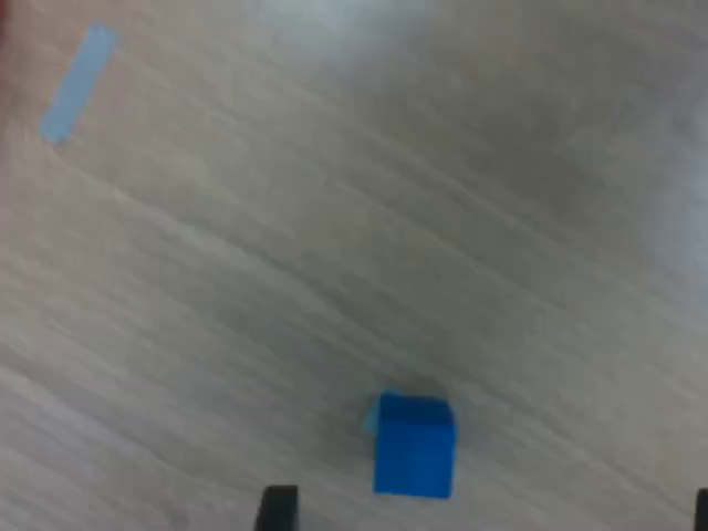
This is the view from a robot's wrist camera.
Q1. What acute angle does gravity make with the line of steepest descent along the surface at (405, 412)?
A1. 1 deg.

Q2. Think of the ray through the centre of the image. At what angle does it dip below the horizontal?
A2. 82 deg.

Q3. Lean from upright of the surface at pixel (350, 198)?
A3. 90 deg.

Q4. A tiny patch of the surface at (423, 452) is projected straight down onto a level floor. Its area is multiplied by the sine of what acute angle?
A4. 87 deg.

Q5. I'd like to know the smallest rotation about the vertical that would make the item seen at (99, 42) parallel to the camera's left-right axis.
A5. 59 deg.

